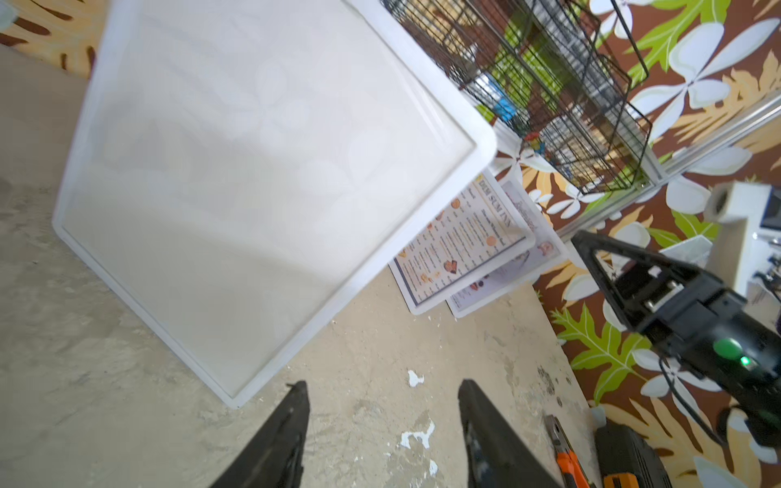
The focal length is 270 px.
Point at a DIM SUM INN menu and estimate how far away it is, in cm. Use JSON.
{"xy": [478, 232], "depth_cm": 41.4}
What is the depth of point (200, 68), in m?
0.174
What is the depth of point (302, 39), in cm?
15.3
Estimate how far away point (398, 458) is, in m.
0.325
